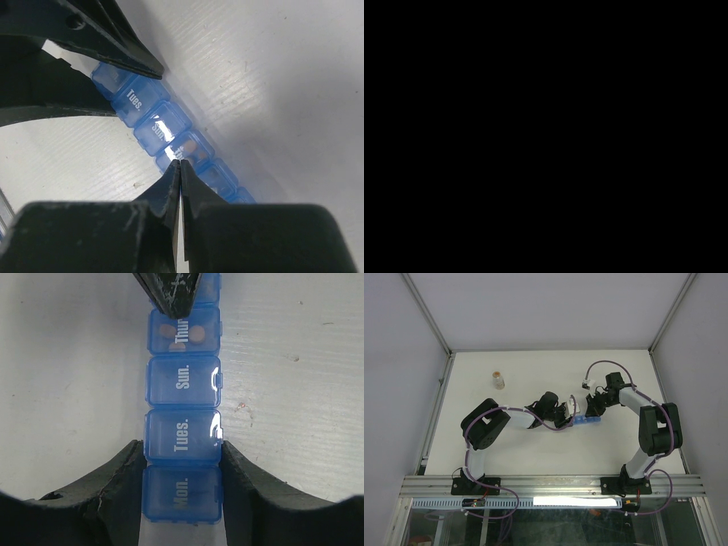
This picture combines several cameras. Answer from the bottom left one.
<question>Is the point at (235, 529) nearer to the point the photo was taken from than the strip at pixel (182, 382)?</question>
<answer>Yes</answer>
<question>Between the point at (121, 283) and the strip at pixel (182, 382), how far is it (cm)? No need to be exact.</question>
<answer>9 cm</answer>
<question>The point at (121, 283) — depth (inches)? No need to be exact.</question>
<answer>7 in</answer>
